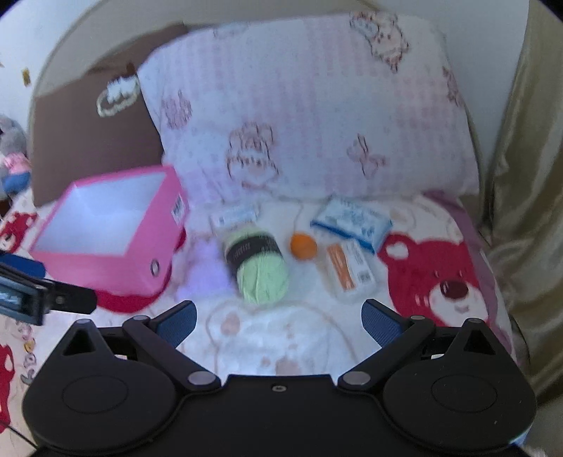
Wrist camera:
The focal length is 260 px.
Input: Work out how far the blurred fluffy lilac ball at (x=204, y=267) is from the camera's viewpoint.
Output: 41.4 centimeters
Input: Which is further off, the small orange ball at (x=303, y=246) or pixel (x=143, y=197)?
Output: pixel (x=143, y=197)
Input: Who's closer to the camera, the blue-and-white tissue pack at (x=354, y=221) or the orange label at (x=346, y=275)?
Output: the orange label
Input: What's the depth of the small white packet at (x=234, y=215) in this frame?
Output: 45.7 centimeters
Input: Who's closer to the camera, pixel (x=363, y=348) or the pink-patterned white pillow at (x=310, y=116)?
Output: pixel (x=363, y=348)
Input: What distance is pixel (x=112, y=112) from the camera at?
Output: 48.4 centimeters
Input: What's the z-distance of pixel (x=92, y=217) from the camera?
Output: 51.2 centimeters
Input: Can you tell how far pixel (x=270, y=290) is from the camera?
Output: 32.5 centimeters
